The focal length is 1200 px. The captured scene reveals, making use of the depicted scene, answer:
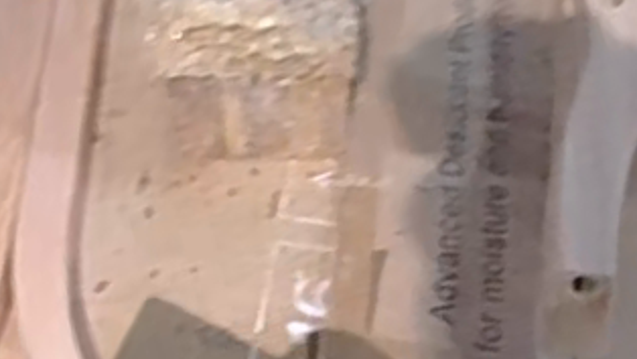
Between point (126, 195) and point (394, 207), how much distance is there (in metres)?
0.158

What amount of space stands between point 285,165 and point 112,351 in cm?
15.3

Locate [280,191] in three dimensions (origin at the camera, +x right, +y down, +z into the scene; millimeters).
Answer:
(-22, 7, 708)

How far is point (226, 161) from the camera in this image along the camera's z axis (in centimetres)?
72.3

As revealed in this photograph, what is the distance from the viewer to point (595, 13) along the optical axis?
682 mm

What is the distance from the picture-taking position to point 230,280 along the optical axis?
67.9 centimetres

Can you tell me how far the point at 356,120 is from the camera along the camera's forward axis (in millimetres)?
731

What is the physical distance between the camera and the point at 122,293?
672 mm

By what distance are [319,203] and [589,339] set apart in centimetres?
17.5

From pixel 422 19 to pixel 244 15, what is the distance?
211 millimetres

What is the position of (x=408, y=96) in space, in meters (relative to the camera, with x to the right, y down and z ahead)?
(0.055, -0.051, 0.738)

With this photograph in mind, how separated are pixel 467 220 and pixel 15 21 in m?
0.312

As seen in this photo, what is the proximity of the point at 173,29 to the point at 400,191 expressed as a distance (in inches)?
6.88

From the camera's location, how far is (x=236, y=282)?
67.7 cm

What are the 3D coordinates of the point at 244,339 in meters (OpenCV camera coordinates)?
(-0.041, 0.087, 0.658)

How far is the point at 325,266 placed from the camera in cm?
67.5

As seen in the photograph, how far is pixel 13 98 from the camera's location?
72.0 cm

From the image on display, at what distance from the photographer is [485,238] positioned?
0.685 m
